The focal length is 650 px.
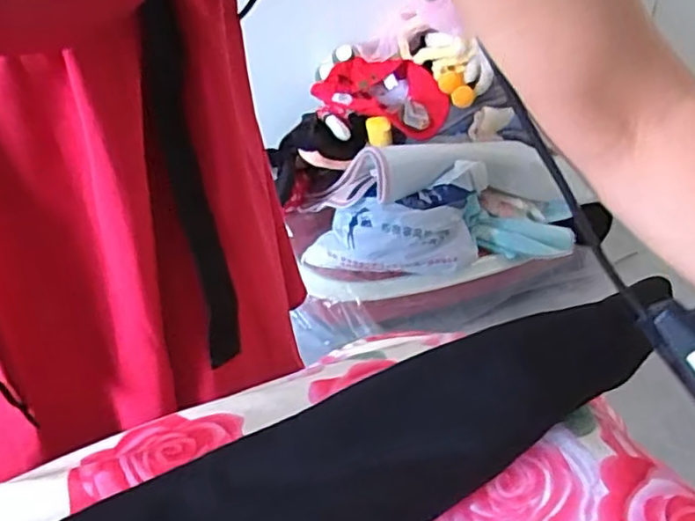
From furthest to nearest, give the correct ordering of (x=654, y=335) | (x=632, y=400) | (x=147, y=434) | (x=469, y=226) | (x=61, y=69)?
(x=469, y=226) > (x=632, y=400) > (x=147, y=434) > (x=61, y=69) > (x=654, y=335)

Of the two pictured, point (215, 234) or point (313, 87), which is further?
point (313, 87)

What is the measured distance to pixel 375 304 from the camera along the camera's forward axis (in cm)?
122.3

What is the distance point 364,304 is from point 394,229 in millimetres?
157

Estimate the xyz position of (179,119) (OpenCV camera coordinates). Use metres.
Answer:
(-0.120, -0.100, 0.461)

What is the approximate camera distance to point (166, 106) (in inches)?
17.72

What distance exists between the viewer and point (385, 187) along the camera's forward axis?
112.0 centimetres

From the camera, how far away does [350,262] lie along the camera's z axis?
119.5cm

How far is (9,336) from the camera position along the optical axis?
0.485 metres

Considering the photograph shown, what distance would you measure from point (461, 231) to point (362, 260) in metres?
0.198

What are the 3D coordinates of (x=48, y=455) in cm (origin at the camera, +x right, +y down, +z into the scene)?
(-24.8, 16.2, 53.9)

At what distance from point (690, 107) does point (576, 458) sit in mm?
226

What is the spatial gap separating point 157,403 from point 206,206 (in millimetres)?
179

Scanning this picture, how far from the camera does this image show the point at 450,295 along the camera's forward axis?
1313 mm

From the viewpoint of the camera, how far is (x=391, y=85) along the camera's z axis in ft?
4.262

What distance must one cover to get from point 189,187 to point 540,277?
3.335 ft

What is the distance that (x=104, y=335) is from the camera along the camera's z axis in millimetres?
536

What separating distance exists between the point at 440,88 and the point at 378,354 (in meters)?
0.896

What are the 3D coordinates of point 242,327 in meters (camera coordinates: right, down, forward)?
(-0.091, 0.058, 0.563)

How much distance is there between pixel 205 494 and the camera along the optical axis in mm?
367

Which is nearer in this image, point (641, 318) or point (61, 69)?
point (641, 318)

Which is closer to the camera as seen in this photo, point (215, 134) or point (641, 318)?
point (641, 318)

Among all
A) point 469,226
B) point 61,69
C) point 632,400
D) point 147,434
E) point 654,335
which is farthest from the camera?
point 469,226
